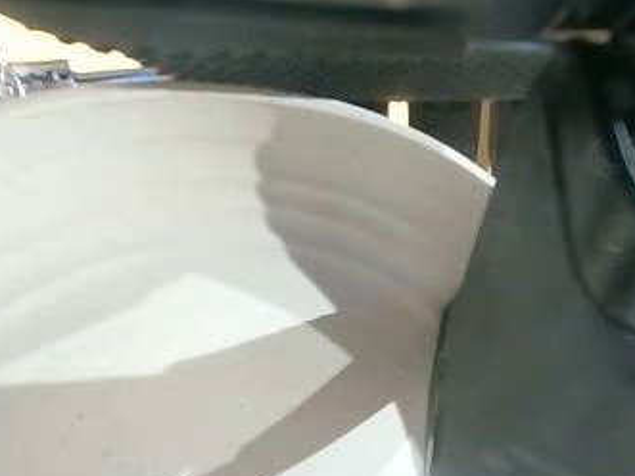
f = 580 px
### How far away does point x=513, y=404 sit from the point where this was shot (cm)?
The depth is 8.2 centimeters.

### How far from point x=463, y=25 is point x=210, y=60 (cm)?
That's roughly 3.4 centimeters.

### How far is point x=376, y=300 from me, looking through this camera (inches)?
I'd say 4.8 inches.

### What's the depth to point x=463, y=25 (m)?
Looks like 0.066 meters.

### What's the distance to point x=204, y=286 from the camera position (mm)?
I'd say 118 millimeters.

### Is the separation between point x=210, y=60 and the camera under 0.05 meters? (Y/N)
N

